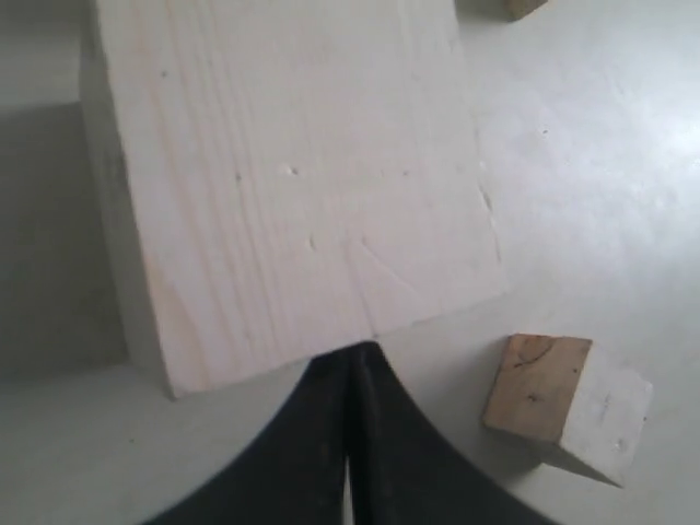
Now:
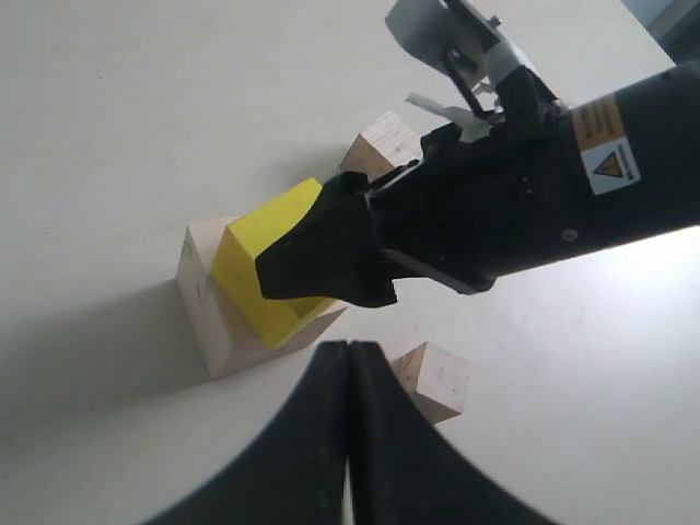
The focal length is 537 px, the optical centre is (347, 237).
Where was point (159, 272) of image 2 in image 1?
[29, 76]
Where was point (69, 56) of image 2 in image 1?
out of view
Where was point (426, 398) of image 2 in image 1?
[572, 458]
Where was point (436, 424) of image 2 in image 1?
[545, 466]
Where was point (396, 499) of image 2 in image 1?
on the gripper
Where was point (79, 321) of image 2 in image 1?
out of view
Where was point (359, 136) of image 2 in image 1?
out of view
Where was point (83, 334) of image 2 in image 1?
out of view
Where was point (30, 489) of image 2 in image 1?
out of view
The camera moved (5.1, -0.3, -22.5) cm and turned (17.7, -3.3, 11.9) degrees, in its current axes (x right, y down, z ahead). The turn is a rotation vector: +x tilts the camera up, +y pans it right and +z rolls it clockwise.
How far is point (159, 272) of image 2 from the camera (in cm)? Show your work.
Same point in image 1: (29, 76)
Lens distortion: small
Without the rotation = (29, 76) rotated by (-17.7, 3.3, -11.9) degrees = (68, 309)
Disparity in x = 68 - 159 = -91 px
Pixels from centre = 68 - 347 = -279 px
Depth = (focal length × move right - pixels from centre × move ahead) / disparity = (537 × 5.1 - (-279) × (-22.5)) / (-91) = (2738.7 - 6277.5) / (-91) = -3538.8 / (-91) = 38.9 cm
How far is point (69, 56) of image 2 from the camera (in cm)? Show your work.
Same point in image 1: out of view, so can't triangulate
Estimated depth ≈ 45.2 cm
